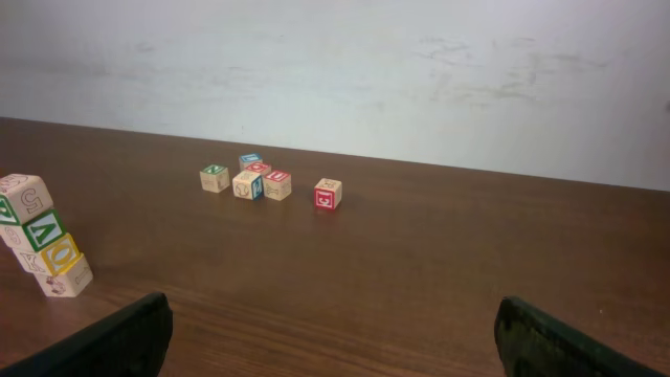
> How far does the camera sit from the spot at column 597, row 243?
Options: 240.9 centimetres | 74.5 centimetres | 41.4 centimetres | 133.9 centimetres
41.4 centimetres
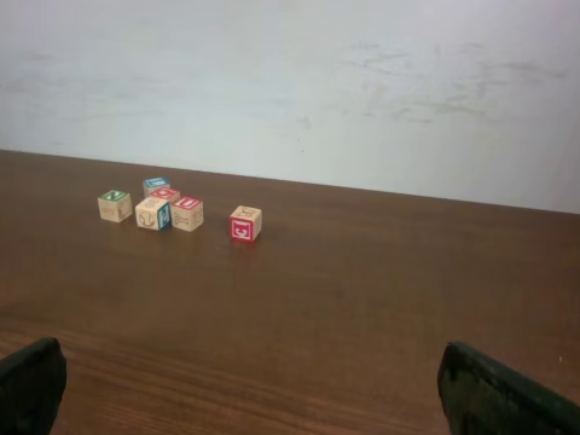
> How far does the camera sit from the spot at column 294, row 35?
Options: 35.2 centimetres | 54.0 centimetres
54.0 centimetres
